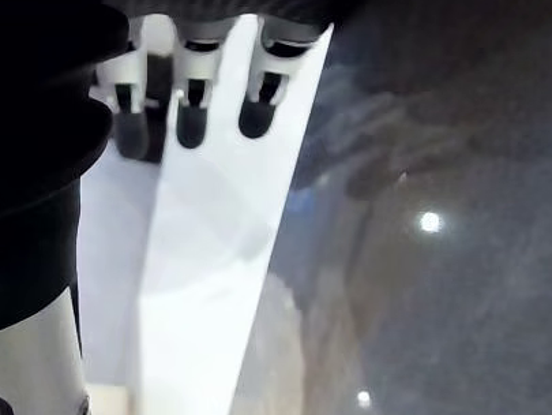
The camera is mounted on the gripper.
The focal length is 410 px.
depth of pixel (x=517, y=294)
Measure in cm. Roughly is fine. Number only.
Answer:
6
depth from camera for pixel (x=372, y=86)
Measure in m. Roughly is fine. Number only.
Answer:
0.08
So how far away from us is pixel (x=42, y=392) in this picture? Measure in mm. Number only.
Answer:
69
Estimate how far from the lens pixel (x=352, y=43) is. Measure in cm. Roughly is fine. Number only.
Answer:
9
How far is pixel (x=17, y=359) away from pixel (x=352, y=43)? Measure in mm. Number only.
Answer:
88
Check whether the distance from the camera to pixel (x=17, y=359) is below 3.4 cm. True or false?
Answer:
False
